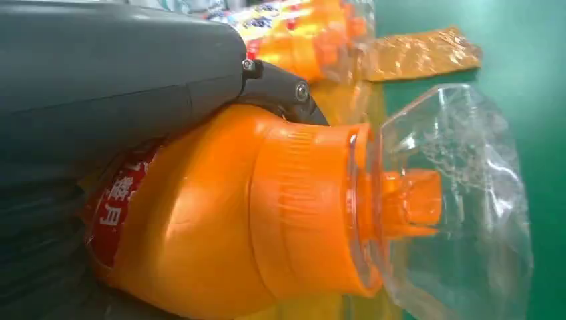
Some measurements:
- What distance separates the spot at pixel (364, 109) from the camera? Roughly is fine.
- about 27 centimeters
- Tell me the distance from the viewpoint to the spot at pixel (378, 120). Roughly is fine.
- about 26 centimeters
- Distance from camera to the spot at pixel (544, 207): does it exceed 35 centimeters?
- no
